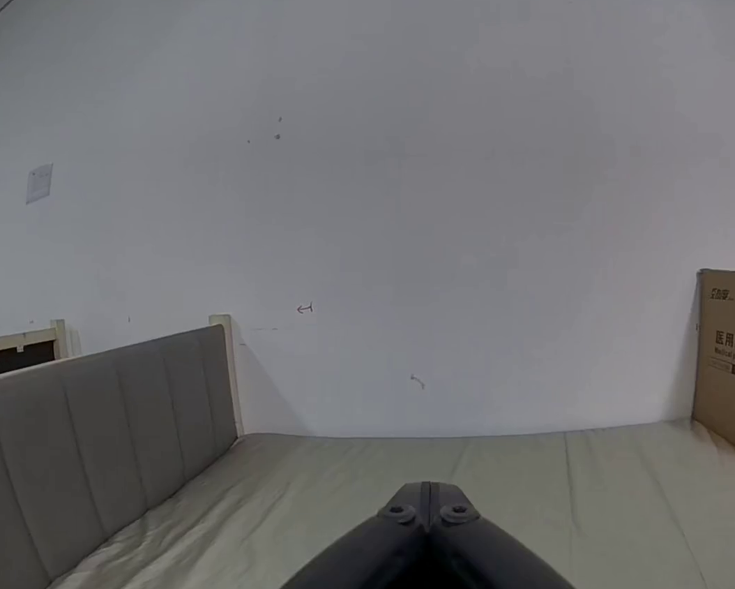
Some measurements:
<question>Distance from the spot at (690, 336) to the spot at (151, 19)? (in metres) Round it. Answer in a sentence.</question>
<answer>As the crow flies, the spot at (151, 19) to the spot at (690, 336) is 2.4 meters.</answer>
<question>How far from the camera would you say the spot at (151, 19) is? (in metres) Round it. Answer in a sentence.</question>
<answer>In this image, the depth of the spot at (151, 19) is roughly 1.3 meters.</answer>
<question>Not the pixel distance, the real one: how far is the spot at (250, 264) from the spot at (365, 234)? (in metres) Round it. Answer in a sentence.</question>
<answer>The distance from the spot at (250, 264) to the spot at (365, 234) is 0.4 meters.</answer>
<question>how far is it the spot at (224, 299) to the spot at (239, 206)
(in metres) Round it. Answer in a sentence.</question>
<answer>The actual distance between the spot at (224, 299) and the spot at (239, 206) is close to 0.3 meters.</answer>
